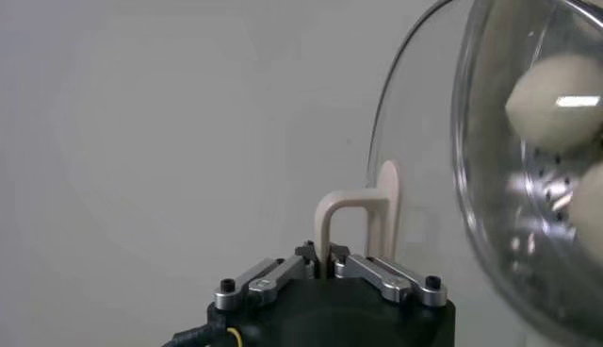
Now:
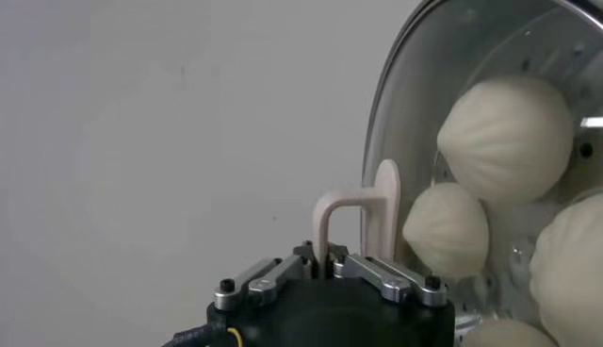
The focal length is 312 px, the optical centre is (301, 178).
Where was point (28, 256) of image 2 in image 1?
[133, 168]
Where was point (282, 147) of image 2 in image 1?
[363, 64]
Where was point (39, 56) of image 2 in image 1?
out of view
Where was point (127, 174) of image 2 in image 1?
[218, 92]
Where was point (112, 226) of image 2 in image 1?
[203, 141]
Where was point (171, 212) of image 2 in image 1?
[256, 128]
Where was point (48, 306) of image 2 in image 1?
[148, 213]
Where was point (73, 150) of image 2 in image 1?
[172, 69]
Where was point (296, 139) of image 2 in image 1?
[378, 55]
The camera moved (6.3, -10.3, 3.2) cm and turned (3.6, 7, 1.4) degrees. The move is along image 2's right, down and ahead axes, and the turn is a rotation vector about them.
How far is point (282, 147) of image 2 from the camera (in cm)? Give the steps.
Same point in image 1: (363, 64)
Lens distortion: small
With the camera's turn undone = (363, 64) rotated by (-3.6, -7, -1.4) degrees = (321, 86)
Disparity in y = 86 - 147 = -61 px
Pixels from centre = 86 - 178 = -92 px
Depth = (focal length × move down - pixels from centre × move ahead) / disparity = (312 × (-10.3) - (-92) × 3.2) / (-61) = (-3213.6 - (-294.4)) / (-61) = -2919.2 / (-61) = 47.9 cm
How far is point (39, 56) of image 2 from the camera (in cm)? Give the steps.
Same point in image 1: out of view, so can't triangulate
Estimated depth ≈ 45.3 cm
